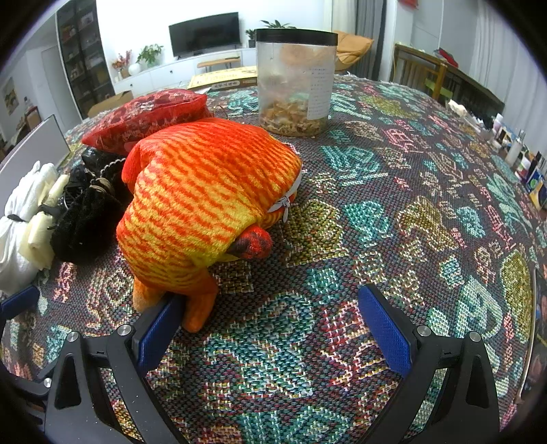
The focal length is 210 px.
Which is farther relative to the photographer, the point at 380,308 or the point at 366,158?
the point at 366,158

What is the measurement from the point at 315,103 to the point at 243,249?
7.44 inches

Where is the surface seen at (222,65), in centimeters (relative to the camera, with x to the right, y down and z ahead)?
(-57.9, -195.6, 197.9)

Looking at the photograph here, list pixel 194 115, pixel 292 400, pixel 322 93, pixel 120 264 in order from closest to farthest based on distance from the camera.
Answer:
pixel 292 400
pixel 194 115
pixel 120 264
pixel 322 93

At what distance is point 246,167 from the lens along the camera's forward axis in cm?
8.2

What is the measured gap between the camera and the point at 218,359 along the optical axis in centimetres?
9.4

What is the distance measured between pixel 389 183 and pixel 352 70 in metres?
2.45

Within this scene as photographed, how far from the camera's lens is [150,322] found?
0.230 feet

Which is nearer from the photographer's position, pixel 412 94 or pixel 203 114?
pixel 203 114

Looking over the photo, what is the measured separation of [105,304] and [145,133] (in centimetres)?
11.8

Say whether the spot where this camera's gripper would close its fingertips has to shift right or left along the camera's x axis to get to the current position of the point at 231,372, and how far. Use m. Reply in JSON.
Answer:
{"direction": "left", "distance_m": 0.021}

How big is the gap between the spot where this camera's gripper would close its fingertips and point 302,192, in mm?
75

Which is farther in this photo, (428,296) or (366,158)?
(366,158)

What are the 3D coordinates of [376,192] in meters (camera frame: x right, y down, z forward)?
(0.089, -0.028, 0.161)

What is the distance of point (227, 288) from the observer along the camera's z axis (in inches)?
4.67

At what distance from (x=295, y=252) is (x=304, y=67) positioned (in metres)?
0.17

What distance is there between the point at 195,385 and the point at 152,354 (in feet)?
0.13

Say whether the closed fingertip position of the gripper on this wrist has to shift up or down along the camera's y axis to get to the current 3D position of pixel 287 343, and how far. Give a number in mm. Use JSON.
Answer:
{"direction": "down", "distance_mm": 25}

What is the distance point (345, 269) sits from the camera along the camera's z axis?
0.12 meters

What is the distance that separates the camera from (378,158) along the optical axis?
19.2 centimetres

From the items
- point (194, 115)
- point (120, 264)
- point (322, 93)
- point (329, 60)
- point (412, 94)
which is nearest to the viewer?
point (194, 115)

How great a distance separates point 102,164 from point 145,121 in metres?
0.10

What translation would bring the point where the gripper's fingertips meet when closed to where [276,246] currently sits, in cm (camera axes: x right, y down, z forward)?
(0.3, -2.4, 0.5)

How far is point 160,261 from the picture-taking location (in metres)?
0.07

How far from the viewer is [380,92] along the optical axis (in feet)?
1.19

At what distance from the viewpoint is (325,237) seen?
0.454ft

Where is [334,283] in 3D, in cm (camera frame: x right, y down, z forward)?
(3.8, 3.4, 11.9)
